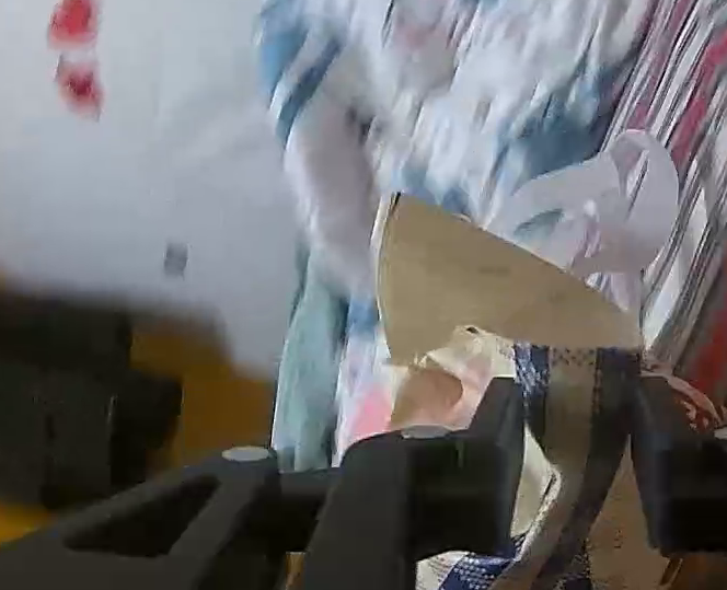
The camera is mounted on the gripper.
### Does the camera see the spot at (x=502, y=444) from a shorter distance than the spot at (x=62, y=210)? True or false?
True.

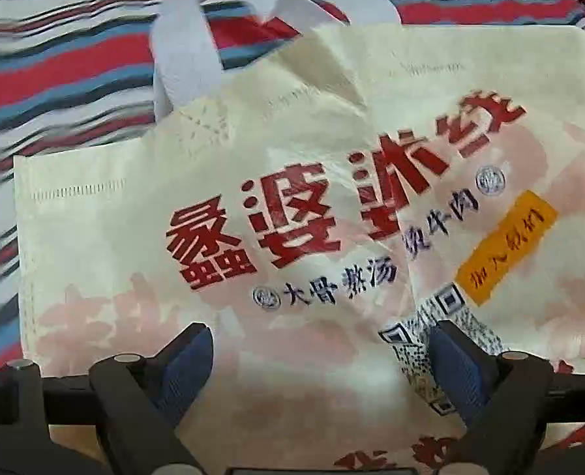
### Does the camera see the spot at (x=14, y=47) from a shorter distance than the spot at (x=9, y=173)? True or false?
False.

